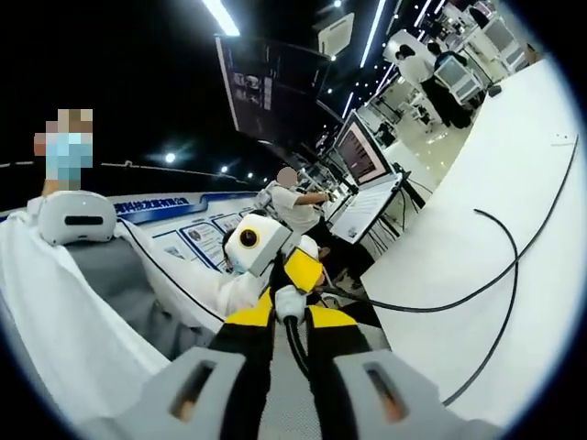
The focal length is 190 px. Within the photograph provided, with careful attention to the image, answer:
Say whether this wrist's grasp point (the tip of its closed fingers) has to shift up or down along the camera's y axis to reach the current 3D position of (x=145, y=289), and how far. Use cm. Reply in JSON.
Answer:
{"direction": "down", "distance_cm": 4.7}

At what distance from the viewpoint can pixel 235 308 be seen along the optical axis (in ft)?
1.068

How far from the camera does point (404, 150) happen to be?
1.780 meters

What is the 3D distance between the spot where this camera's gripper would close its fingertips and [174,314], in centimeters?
24.7

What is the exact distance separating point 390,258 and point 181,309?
56.0 centimetres

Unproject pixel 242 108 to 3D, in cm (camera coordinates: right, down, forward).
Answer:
(-22.3, -49.2, 72.2)

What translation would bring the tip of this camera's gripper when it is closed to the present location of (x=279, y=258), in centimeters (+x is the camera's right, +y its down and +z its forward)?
(-2.2, -1.5, 11.4)

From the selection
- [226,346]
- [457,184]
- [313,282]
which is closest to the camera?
[226,346]

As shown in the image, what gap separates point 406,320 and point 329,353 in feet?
1.166

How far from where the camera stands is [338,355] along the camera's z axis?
61 mm

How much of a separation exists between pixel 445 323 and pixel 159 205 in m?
2.894

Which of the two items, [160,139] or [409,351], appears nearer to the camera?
[409,351]

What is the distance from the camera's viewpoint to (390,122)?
179.83 inches

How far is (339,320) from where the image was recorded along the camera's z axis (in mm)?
88

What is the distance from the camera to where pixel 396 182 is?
19.93 inches

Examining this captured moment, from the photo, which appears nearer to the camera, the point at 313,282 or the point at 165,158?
the point at 313,282

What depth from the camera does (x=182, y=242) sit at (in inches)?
77.85

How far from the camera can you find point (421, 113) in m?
2.819

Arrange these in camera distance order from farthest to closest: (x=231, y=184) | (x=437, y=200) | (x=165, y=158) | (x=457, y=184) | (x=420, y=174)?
(x=231, y=184)
(x=165, y=158)
(x=420, y=174)
(x=437, y=200)
(x=457, y=184)

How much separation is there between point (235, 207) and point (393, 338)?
140.53 inches

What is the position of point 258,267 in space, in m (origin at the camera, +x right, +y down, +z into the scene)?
(-0.046, 0.060, 0.244)

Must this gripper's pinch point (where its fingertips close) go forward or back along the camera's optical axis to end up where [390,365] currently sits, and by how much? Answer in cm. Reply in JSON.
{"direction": "back", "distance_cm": 7.8}

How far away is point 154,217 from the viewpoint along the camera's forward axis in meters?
1.939

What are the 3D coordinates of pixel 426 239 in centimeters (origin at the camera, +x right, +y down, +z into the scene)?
(36.1, 5.1, 43.3)

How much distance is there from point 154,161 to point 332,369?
3231 mm

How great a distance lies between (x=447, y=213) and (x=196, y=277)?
0.642 metres
